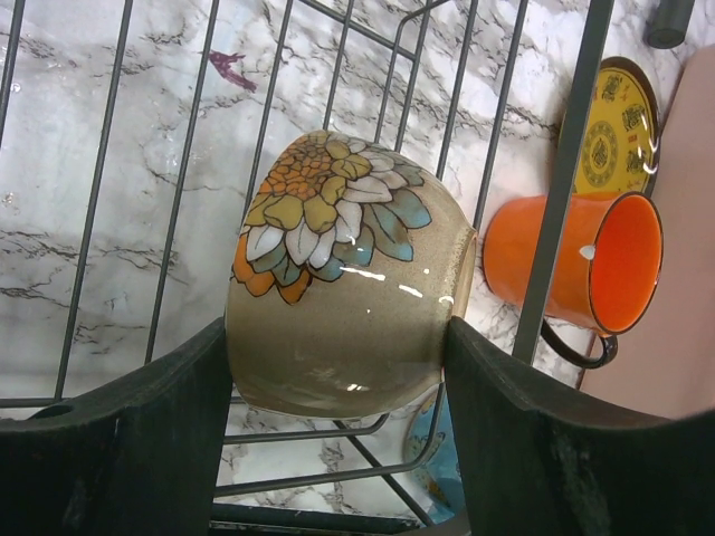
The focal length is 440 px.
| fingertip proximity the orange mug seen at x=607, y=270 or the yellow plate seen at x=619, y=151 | The orange mug |
